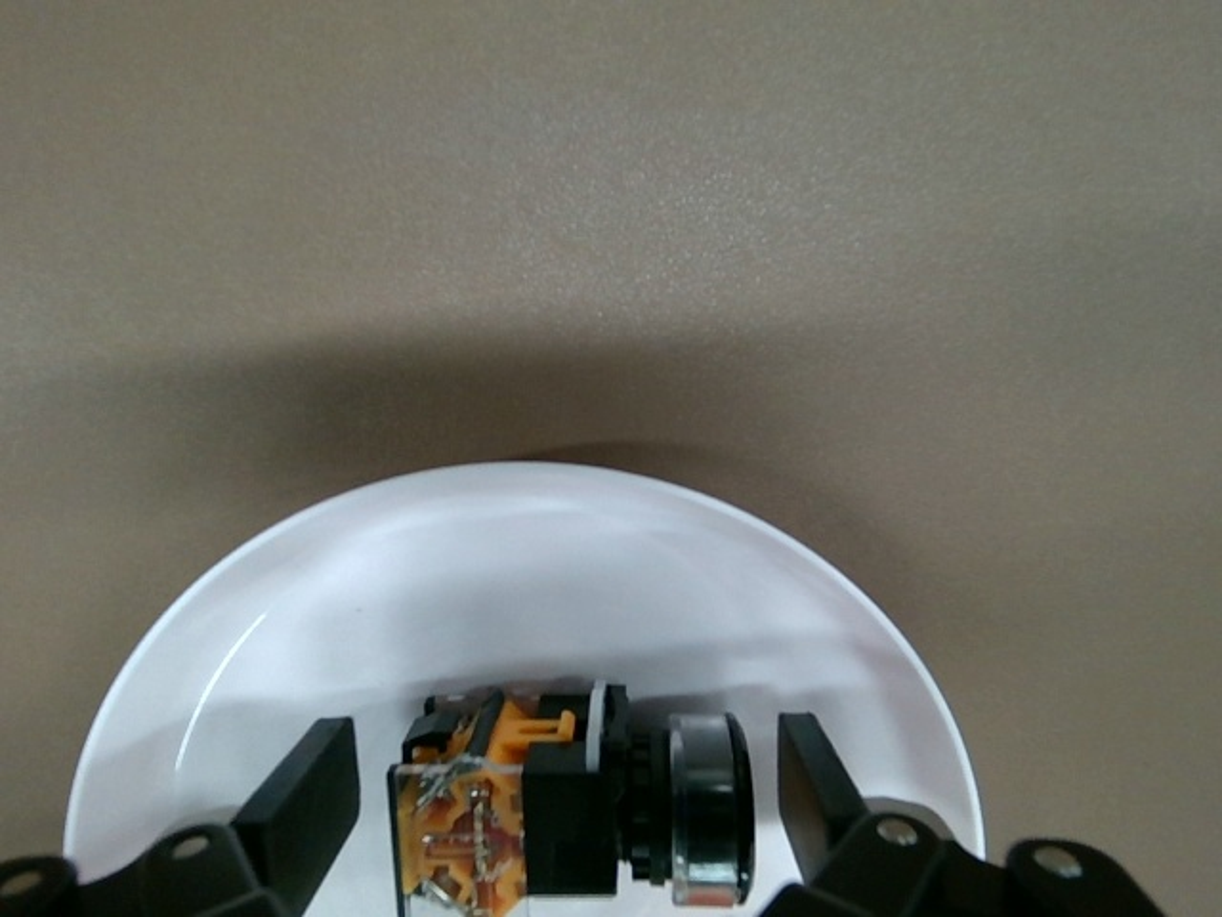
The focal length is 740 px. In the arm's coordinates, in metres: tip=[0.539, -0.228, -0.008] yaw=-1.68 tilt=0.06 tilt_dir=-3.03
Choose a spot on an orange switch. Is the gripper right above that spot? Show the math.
Orange switch: at (554, 801)
Where the gripper would land: (566, 730)
Gap right in the picture: about 0.000 m
Gap up in the picture: about 0.004 m
Picture right, in the arm's axes = (cos(yaw), sin(yaw)) = (cos(-1.68), sin(-1.68)) = (-0.109, -0.994)
Picture up, in the arm's axes = (-sin(yaw), cos(yaw)) = (0.994, -0.109)
Move = gap right * picture right + gap up * picture up = 0.000 * (-0.109, -0.994) + 0.004 * (0.994, -0.109) = (0.004, 0.000) m
Target = tip + move = (0.539, -0.228) + (0.004, 0.000) = (0.543, -0.228) m
Length of the move = sqrt(0.004^2 + 0.000^2) = 0.004 m
Lined up (within 0.02 m)? 0.004 < 0.02, so yes
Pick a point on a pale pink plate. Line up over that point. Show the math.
Pale pink plate: at (535, 574)
Where the gripper would land: (566, 730)
Gap right in the picture: about -0.005 m
Gap up in the picture: about 0.039 m
Picture right, in the arm's axes = (cos(yaw), sin(yaw)) = (cos(-1.68), sin(-1.68)) = (-0.109, -0.994)
Picture up, in the arm's axes = (-sin(yaw), cos(yaw)) = (0.994, -0.109)
Move = gap right * picture right + gap up * picture up = -0.005 * (-0.109, -0.994) + 0.039 * (0.994, -0.109) = (0.039, 0.001) m
Target = tip + move = (0.539, -0.228) + (0.039, 0.001) = (0.578, -0.227) m
Length of the move = sqrt(0.039^2 + 0.001^2) = 0.039 m
Lined up to begin with (within 0.02 m)? 0.039 >= 0.02, so no
